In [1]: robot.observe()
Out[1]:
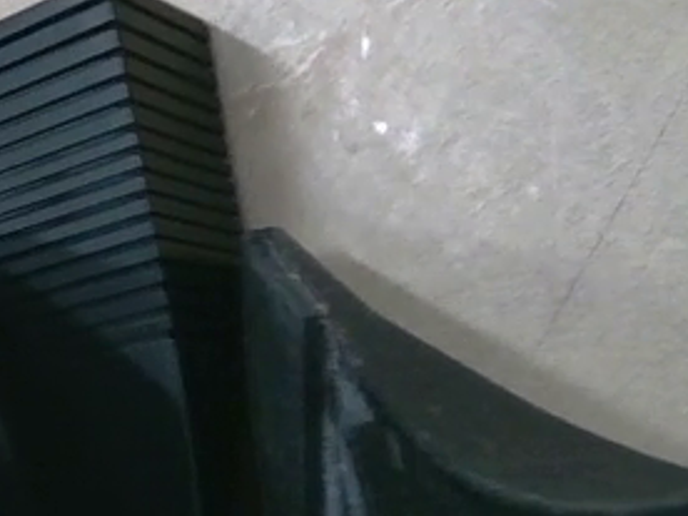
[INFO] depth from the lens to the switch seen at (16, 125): 14.1 centimeters
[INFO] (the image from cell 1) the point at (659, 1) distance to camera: 14.1 centimeters
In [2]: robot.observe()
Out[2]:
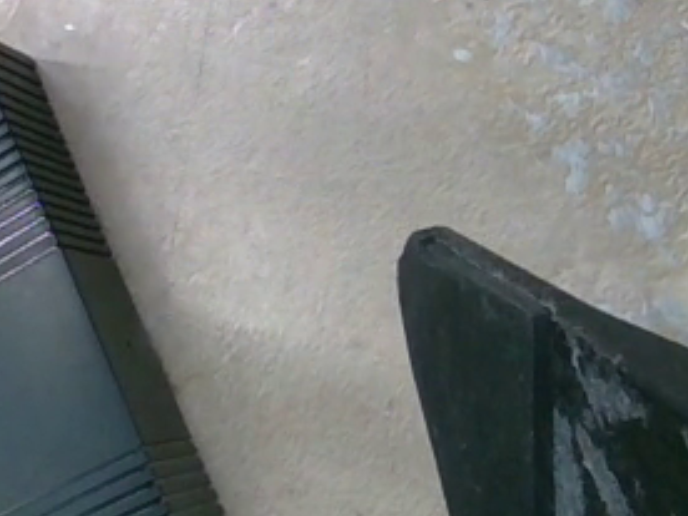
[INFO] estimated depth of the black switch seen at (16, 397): 19.2 centimeters
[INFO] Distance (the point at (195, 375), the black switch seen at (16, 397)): 3.7 centimeters
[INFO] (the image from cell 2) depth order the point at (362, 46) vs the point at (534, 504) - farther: The point at (362, 46)
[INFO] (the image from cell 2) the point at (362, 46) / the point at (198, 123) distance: 3.6 centimeters
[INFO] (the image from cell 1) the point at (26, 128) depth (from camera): 14.0 centimeters
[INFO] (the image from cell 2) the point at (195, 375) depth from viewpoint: 21.4 centimeters
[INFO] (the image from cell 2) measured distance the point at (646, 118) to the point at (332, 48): 5.7 centimeters
